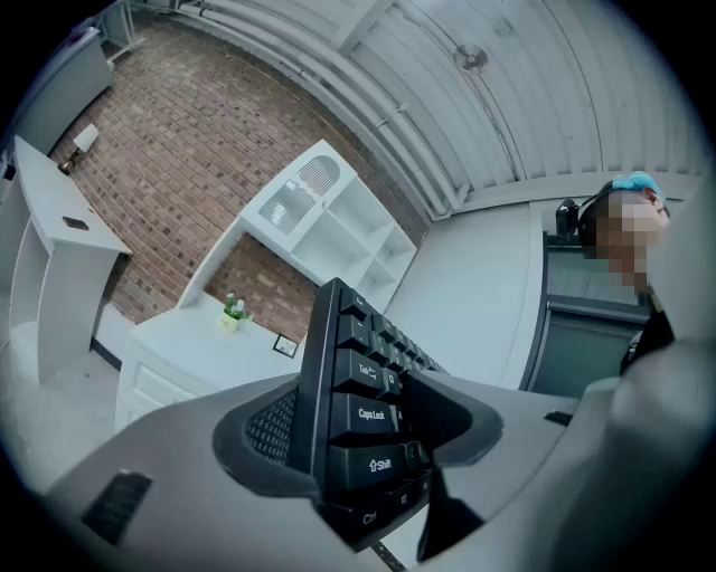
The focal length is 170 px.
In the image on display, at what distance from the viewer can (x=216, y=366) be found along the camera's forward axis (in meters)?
0.74

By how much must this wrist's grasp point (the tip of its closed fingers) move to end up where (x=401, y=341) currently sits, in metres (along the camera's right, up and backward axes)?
(0.026, 0.010, -0.017)

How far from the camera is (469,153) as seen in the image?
1.17 m

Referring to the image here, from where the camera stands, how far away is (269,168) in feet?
3.07

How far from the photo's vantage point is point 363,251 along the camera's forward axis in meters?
1.09

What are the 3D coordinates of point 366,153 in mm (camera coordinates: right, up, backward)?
(79, 1244, -1336)

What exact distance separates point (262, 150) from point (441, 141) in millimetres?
1563

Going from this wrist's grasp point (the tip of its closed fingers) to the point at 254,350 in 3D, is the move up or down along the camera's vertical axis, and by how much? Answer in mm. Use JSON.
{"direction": "down", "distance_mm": 328}

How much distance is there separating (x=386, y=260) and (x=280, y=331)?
101.0 cm

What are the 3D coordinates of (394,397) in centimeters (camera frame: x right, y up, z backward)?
(2.4, -7.3, -9.8)

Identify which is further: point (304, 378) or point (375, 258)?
point (375, 258)

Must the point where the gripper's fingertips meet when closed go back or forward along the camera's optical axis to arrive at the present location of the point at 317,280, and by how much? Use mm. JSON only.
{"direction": "forward", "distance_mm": 898}

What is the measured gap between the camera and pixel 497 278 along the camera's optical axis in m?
1.01

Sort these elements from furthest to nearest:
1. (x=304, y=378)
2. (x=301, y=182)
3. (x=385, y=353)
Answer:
(x=301, y=182) → (x=385, y=353) → (x=304, y=378)

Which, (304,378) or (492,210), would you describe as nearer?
(304,378)

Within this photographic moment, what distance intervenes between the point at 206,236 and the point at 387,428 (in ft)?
4.04

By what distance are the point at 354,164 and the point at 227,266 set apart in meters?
1.27

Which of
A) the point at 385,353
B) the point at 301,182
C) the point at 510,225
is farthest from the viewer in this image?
the point at 510,225

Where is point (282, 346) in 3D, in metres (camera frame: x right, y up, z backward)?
(-0.480, -0.388, -0.987)

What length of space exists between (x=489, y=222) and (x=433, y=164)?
0.75 metres

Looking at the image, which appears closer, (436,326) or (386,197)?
(436,326)

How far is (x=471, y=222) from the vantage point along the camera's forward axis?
4.771 feet

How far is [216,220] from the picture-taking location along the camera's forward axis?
81.3 cm

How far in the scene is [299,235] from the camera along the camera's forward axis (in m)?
0.80

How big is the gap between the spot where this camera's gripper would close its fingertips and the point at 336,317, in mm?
39

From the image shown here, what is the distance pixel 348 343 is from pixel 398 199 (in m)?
1.79

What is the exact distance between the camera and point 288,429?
72 millimetres
